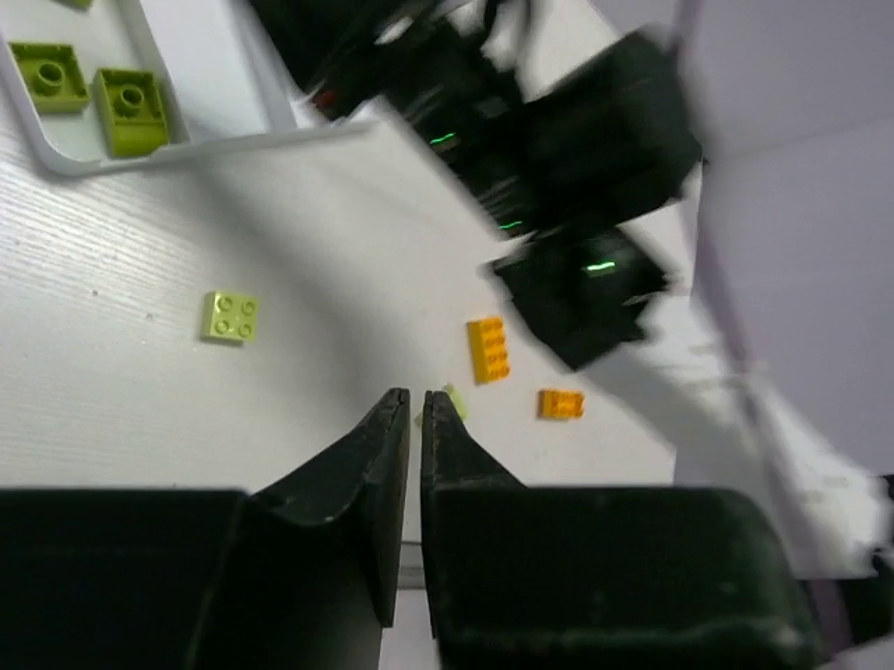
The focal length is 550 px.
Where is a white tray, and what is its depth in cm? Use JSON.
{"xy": [233, 101], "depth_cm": 40.0}
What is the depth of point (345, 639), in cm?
6.3
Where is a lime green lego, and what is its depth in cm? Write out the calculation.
Pixel: (129, 94)
Endpoints: (122, 70), (141, 155)
Apparent span = sqrt((141 - 122)**2 + (155 - 70)**2) = 87 px
True span ~ 5.1 cm
Depth = focal length * true span / apparent span = 550 * 5.1 / 87 = 32.2 cm
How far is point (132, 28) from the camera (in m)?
0.355
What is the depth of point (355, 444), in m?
0.102
